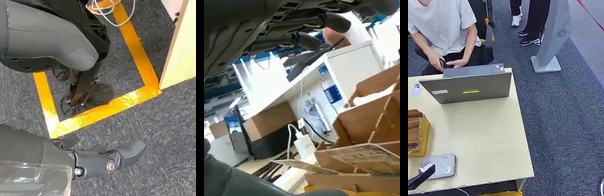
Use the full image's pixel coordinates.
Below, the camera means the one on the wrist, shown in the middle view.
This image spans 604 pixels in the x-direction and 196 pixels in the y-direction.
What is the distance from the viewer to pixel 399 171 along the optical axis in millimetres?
131

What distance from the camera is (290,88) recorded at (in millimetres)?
769

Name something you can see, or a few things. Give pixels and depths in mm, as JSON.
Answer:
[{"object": "thin printed card", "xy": [372, 158], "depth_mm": 125}]

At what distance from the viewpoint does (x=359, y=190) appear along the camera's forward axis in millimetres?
181

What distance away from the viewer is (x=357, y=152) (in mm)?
125
